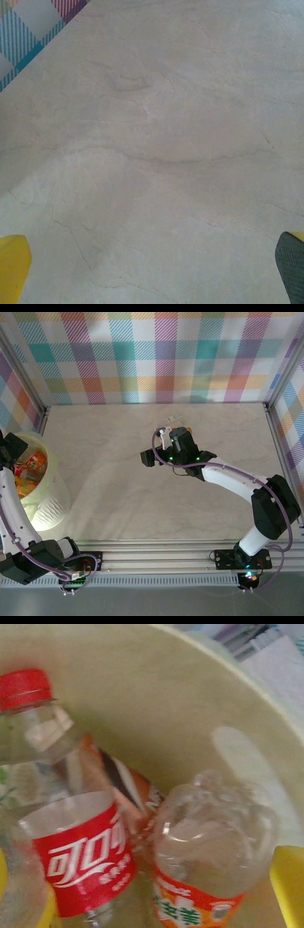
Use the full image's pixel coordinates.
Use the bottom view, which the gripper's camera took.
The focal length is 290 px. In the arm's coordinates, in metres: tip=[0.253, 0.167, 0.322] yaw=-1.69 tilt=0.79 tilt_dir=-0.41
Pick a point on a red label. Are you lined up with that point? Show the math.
Red label: at (81, 859)
Going straight down, the gripper lands at: (104, 853)
Offset right in the image ≈ -0.012 m
Offset up in the image ≈ -0.002 m
Image right, in the arm's axes = (cos(yaw), sin(yaw)) = (cos(-1.69), sin(-1.69)) = (-0.119, -0.993)
Image up, in the arm's axes = (-sin(yaw), cos(yaw)) = (0.993, -0.119)
Move = offset right · image right + offset up · image up = -0.012 · (-0.119, -0.993) + (-0.002) · (0.993, -0.119) = (-0.001, 0.012) m
Target = tip + move = (0.253, 0.167) + (-0.001, 0.012) = (0.252, 0.179) m
Distance to move = √((-0.001)² + 0.012²) = 0.012 m
Lined up (within 0.02 m)? 0.012 < 0.02, so yes
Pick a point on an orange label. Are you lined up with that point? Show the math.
Orange label: at (206, 903)
Going straight down, the gripper lands at: (104, 853)
Offset right in the image ≈ 0.052 m
Offset up in the image ≈ -0.026 m
Image right, in the arm's axes = (cos(yaw), sin(yaw)) = (cos(-1.69), sin(-1.69)) = (-0.119, -0.993)
Image up, in the arm's axes = (-sin(yaw), cos(yaw)) = (0.993, -0.119)
Move = offset right · image right + offset up · image up = 0.052 · (-0.119, -0.993) + (-0.026) · (0.993, -0.119) = (-0.032, -0.049) m
Target = tip + move = (0.253, 0.167) + (-0.032, -0.049) = (0.221, 0.118) m
Distance to move = √((-0.032)² + (-0.049)²) = 0.059 m
Lined up (within 0.02 m)? 0.059 ≥ 0.02, so no
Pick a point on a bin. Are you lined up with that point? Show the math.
Bin: at (198, 694)
Going straight down, the gripper lands at: (104, 853)
Offset right in the image ≈ 0.044 m
Offset up in the image ≈ 0.083 m
Image right, in the arm's axes = (cos(yaw), sin(yaw)) = (cos(-1.69), sin(-1.69)) = (-0.119, -0.993)
Image up, in the arm's axes = (-sin(yaw), cos(yaw)) = (0.993, -0.119)
Move = offset right · image right + offset up · image up = 0.044 · (-0.119, -0.993) + 0.083 · (0.993, -0.119) = (0.077, -0.054) m
Target = tip + move = (0.253, 0.167) + (0.077, -0.054) = (0.330, 0.113) m
Distance to move = √(0.077² + (-0.054)²) = 0.094 m
Lined up (within 0.02 m)? 0.094 ≥ 0.02, so no
